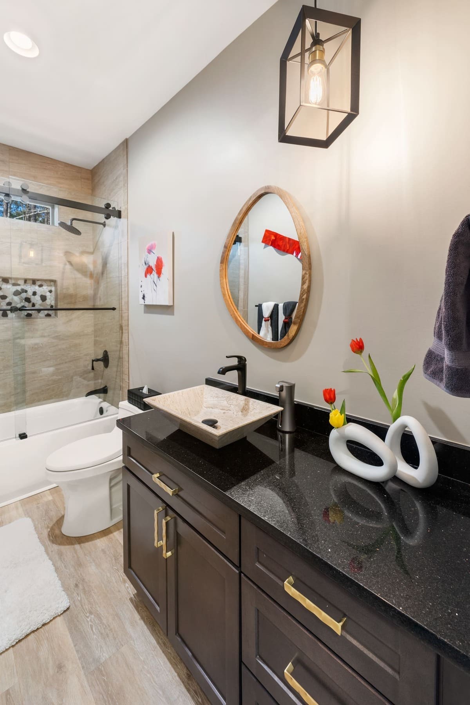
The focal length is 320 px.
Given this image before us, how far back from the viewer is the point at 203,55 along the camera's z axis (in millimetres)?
1710

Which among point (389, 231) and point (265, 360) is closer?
point (389, 231)

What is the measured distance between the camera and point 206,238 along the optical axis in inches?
71.5

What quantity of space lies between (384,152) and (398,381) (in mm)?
781

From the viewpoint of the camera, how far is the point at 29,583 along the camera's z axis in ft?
5.20

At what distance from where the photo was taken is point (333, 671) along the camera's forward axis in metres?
0.66

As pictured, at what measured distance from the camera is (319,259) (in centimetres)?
129

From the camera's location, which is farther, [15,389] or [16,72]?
[15,389]

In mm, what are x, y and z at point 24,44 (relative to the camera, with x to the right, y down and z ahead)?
(-1105, -1614, 1662)

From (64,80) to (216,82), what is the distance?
0.96 metres

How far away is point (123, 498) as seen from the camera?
145 cm

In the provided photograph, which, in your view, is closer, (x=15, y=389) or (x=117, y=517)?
(x=117, y=517)

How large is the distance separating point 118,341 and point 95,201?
1251mm

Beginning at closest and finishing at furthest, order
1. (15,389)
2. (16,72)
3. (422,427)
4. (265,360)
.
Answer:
1. (422,427)
2. (265,360)
3. (16,72)
4. (15,389)

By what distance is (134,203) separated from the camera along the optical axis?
8.09ft

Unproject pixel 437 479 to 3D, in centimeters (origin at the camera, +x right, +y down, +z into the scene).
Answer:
(61, 38, 96)

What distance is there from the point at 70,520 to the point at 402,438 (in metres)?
1.92

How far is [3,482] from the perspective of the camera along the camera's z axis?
2.22 m

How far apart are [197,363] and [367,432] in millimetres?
1186

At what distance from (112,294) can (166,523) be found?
214 centimetres

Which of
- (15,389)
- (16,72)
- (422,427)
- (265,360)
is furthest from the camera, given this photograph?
(15,389)

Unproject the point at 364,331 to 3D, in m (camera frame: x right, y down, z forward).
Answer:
(0.47, -0.08, 1.16)

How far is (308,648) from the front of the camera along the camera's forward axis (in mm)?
706
